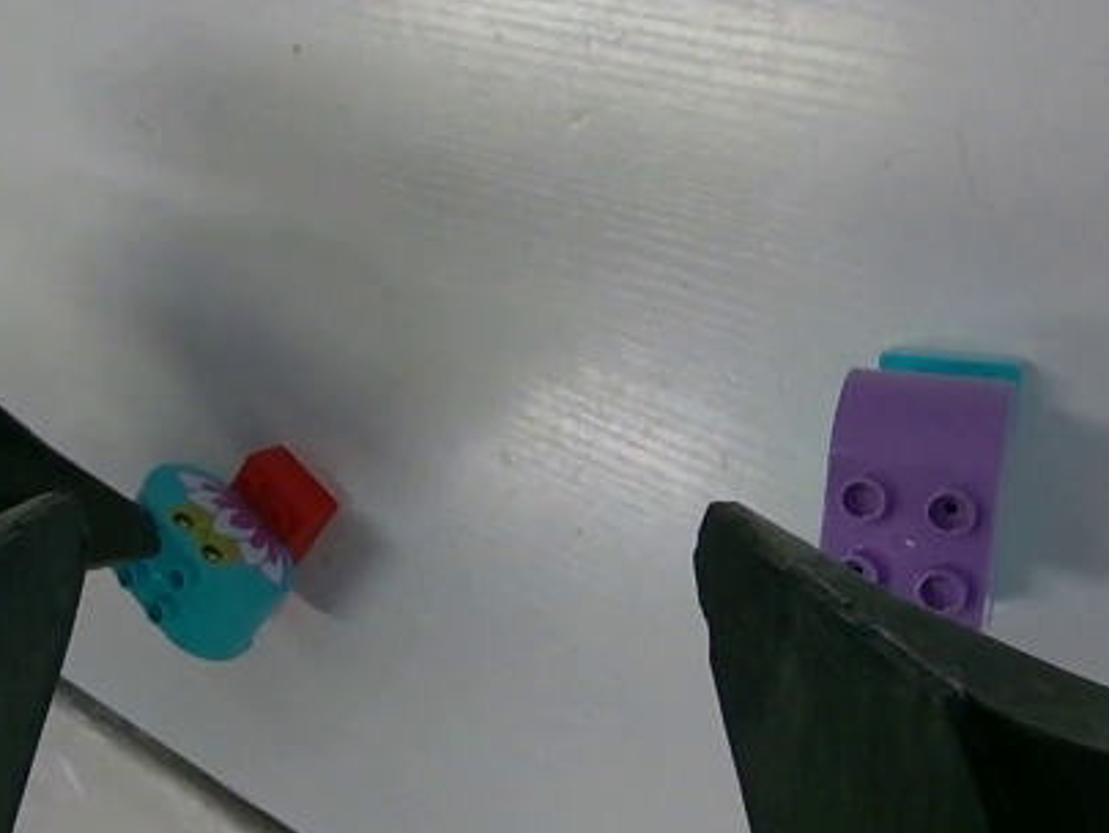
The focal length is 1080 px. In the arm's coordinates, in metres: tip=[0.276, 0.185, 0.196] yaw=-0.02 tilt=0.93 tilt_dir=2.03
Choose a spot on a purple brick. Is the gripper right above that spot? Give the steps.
Purple brick: pixel (924, 491)
Where the gripper would land: (753, 409)
Gap right in the picture ~ 0.055 m
Gap up in the picture ~ -0.007 m
Picture right, in the arm's axes = (cos(yaw), sin(yaw)) = (cos(-0.02), sin(-0.02)) = (1.000, -0.020)
Picture up, in the arm's axes = (-sin(yaw), cos(yaw)) = (0.020, 1.000)
Move = gap right * picture right + gap up * picture up = 0.055 * (1.000, -0.020) + (-0.007) * (0.020, 1.000) = (0.055, -0.008) m
Goal = tip + move = (0.276, 0.185) + (0.055, -0.008) = (0.331, 0.177) m
Distance to move = sqrt(0.055**2 + (-0.008)**2) = 0.056 m
Lined up (within 0.02 m)? 0.056 >= 0.02, so no
